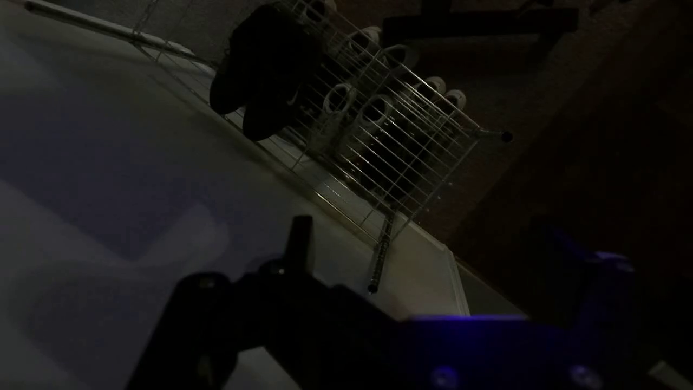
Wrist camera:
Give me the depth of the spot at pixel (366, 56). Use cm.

145 centimetres

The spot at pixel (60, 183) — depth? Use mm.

557 millimetres

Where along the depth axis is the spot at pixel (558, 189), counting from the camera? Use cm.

154 centimetres

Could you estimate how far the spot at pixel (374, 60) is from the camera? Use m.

1.41 metres

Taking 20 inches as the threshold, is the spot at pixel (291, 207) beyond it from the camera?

Yes

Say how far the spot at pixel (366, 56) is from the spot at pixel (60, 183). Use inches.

44 inches

